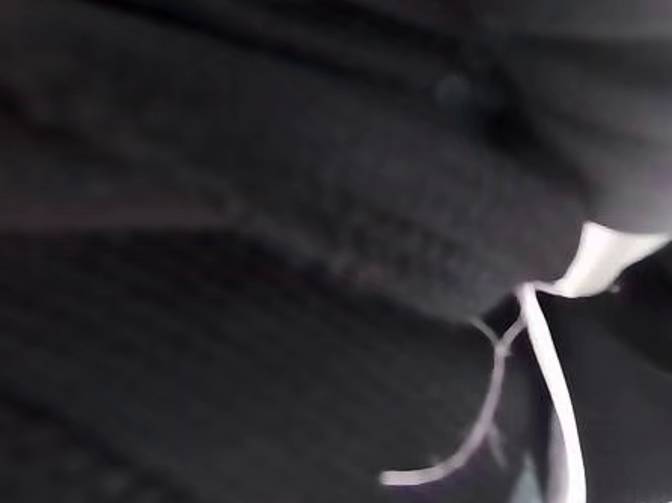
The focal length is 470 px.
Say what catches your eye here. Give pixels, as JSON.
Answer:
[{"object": "thin white thread", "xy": [550, 368]}]

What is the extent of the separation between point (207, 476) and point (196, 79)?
64 millimetres

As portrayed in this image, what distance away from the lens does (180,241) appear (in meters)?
0.08

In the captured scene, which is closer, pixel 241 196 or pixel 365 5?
pixel 365 5

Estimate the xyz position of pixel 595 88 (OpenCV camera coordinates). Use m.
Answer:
(0.036, -0.022, 0.064)

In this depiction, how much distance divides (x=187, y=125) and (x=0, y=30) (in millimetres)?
32

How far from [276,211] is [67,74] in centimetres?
3.8

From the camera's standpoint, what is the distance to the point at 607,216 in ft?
0.24

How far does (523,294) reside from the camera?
0.08 meters

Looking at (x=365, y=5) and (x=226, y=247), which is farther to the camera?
(x=226, y=247)

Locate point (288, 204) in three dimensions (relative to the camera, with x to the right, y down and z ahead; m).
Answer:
(-0.008, -0.008, 0.079)

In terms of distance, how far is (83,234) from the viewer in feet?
0.26

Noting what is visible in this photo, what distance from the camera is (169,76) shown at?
0.08 metres

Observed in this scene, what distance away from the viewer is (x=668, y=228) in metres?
0.08

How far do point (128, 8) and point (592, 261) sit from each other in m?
0.08

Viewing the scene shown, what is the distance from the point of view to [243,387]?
78 millimetres

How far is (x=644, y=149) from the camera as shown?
0.224ft

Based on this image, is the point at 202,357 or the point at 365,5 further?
the point at 202,357
